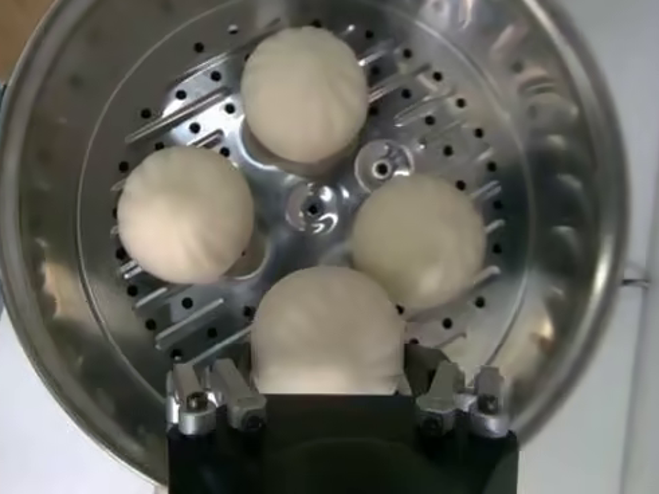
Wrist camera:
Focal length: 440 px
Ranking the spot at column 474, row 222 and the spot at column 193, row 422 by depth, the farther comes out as the spot at column 474, row 222.
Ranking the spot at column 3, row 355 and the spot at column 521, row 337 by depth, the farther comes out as the spot at column 3, row 355.
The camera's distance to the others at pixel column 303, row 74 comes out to 9.2 inches.
